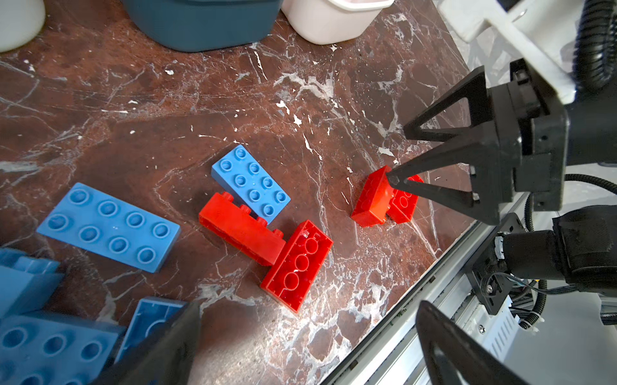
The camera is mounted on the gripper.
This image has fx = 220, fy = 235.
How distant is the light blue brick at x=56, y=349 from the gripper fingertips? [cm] I estimate 13.4 centimeters.
